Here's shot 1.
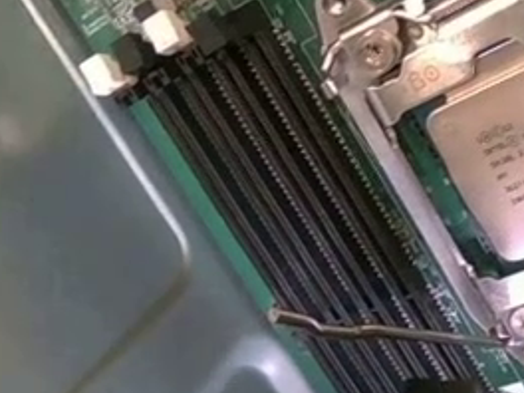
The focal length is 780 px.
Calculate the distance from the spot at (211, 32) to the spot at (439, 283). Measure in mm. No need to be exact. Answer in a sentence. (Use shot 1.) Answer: Measured point to point, the spot at (211, 32) and the spot at (439, 283) are 79 millimeters apart.
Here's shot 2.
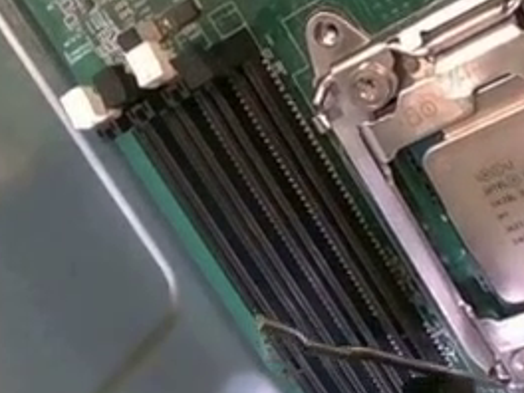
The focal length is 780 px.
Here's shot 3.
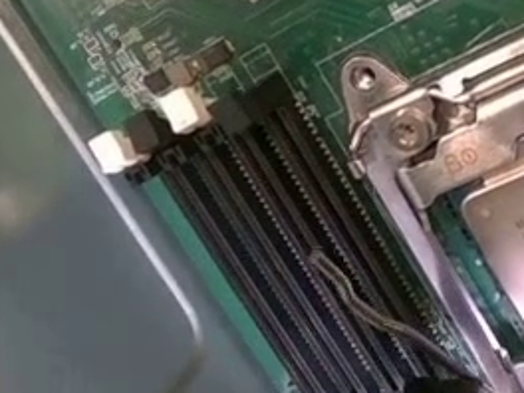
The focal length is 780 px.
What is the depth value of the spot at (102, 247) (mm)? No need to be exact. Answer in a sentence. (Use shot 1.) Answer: From where the picture was taken, the spot at (102, 247) is about 183 millimeters away.
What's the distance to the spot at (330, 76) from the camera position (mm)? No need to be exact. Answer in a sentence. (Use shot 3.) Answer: Looking through the camera, the spot at (330, 76) is about 158 millimeters away.
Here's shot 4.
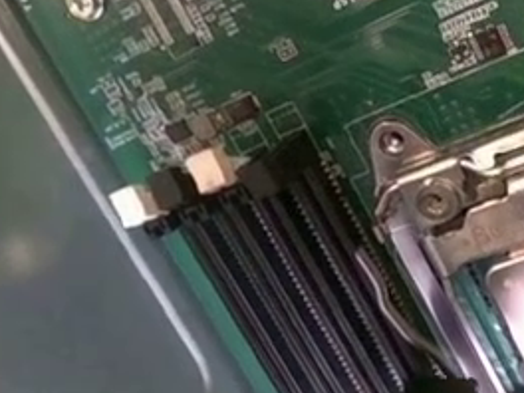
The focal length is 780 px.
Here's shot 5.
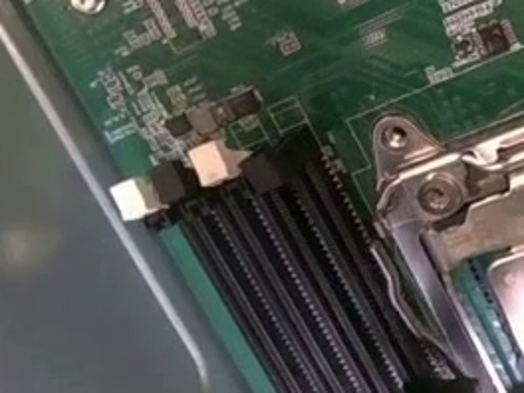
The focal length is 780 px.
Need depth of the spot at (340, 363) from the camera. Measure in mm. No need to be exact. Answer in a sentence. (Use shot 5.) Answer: From where the picture was taken, the spot at (340, 363) is about 180 millimeters away.
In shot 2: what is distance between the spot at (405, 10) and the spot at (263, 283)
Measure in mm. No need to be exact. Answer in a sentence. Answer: Measured in 3D, the distance from the spot at (405, 10) to the spot at (263, 283) is 74 millimeters.
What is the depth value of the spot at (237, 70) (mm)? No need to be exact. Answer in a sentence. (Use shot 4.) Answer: The spot at (237, 70) lies at roughly 161 millimeters from the camera.
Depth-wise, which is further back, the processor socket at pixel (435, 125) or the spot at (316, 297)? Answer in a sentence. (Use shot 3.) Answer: Of the processor socket at pixel (435, 125) and the spot at (316, 297), the more remote from the camera is the spot at (316, 297).
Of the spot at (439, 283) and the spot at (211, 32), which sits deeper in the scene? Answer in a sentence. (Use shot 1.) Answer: Depth comparison of the spot at (439, 283) and the spot at (211, 32): the farther is the spot at (439, 283).
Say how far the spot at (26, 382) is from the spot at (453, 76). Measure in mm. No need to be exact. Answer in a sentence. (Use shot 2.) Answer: The segment joining the spot at (26, 382) and the spot at (453, 76) has a length of 99 millimeters.
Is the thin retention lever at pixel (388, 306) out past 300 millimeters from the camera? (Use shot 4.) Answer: no
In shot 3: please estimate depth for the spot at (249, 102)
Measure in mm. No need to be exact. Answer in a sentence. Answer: The scene depth at the spot at (249, 102) is 150 millimeters.
